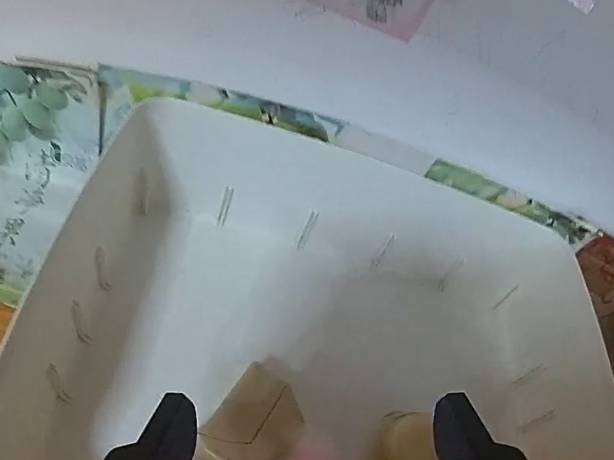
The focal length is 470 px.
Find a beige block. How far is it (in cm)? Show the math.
Pixel: (253, 421)
Edges: (220, 404), (283, 455)
Size in pixels = sqrt((283 - 220)^2 + (455 - 404)^2) = 81 px
Physical size: about 4.0 cm
Depth = focal length * physical size / size in pixels = 470 * 4.0 / 81 = 23.2 cm
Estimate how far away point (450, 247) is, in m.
0.331
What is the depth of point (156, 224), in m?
0.306
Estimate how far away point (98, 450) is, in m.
0.210
